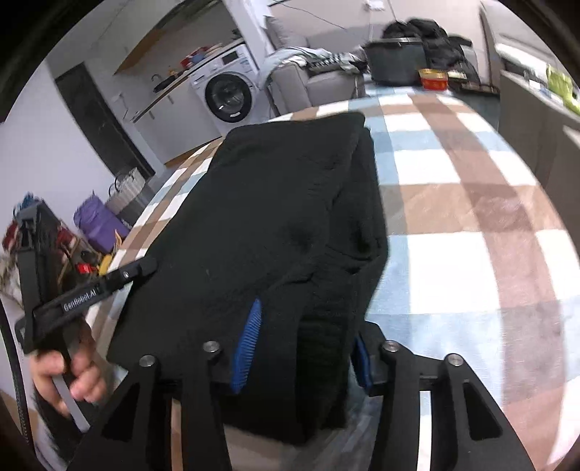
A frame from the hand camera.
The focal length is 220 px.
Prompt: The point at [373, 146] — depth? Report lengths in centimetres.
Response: 27

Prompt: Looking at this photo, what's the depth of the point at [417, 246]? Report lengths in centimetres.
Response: 16

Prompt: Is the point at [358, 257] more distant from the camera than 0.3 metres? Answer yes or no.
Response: no

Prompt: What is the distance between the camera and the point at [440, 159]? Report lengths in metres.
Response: 0.21

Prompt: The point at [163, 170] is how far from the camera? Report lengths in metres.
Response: 2.70

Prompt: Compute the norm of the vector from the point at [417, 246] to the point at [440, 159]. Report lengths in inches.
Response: 6

